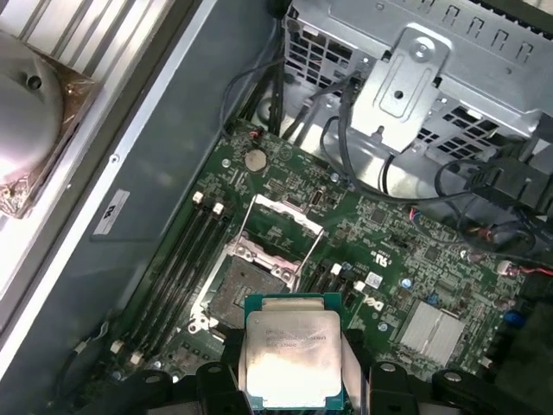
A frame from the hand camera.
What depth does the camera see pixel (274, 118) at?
33.0 cm.
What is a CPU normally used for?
Processing a computer's instructions
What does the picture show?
A gripper holds a processor above a green motherboard inside an open metal computer case with cables.
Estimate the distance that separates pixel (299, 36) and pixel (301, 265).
18.9 cm.
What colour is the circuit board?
Green
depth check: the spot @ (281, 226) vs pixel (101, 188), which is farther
The spot @ (281, 226).
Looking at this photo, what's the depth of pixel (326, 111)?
33.4 cm.
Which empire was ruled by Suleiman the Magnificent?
The Ottoman Empire
